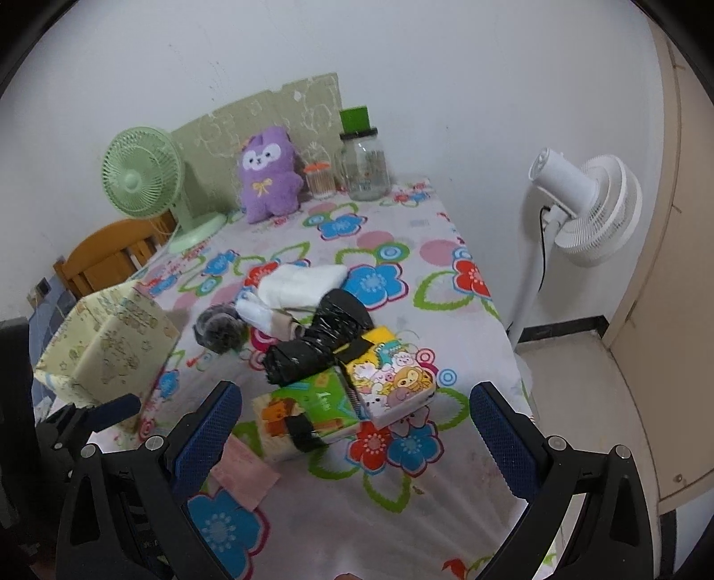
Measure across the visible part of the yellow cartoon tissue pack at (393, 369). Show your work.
True size ≈ 5.1 cm
Opposite edges: (356, 393), (414, 356)
Size in the image = sqrt((414 - 356)^2 + (393 - 356)^2) = 69 px
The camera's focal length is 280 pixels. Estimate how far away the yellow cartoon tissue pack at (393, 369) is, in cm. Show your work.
Distance = focal length * true size / size in the image = 280 * 5.1 / 69 = 20.7 cm
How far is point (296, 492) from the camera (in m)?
0.16
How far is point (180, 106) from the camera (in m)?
0.46
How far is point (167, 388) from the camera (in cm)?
24.8
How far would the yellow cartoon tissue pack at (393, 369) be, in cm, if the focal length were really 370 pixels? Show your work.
Distance = focal length * true size / size in the image = 370 * 5.1 / 69 = 27.3 cm
